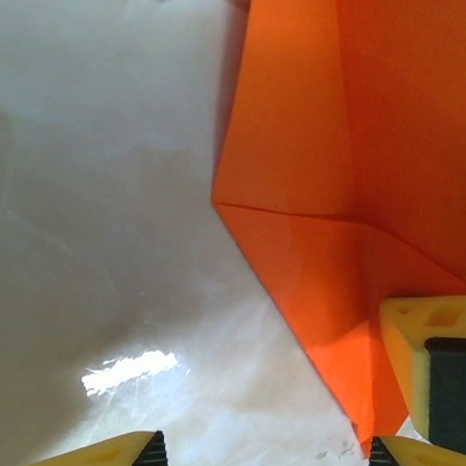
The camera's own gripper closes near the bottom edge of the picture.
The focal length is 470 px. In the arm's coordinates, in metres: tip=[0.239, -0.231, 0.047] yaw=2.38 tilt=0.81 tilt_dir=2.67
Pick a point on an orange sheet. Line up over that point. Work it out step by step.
Orange sheet: at (384, 115)
Spot straight below the gripper: (171, 398)
Offset right in the image: about 0.059 m
Offset up in the image: about 0.071 m
Image right, in the arm's axes = (cos(yaw), sin(yaw)) = (cos(2.38), sin(2.38)) = (-0.724, 0.690)
Image up, in the arm's axes = (-sin(yaw), cos(yaw)) = (-0.690, -0.724)
Move = offset right * image right + offset up * image up = 0.059 * (-0.724, 0.690) + 0.071 * (-0.690, -0.724) = (-0.092, -0.011) m
New position = tip + move = (0.239, -0.231) + (-0.092, -0.011) = (0.147, -0.242) m
Length of the move = sqrt((-0.092)^2 + (-0.011)^2) = 0.093 m
Lined up before the move (within 0.02 m)? 0.093 >= 0.02, so no
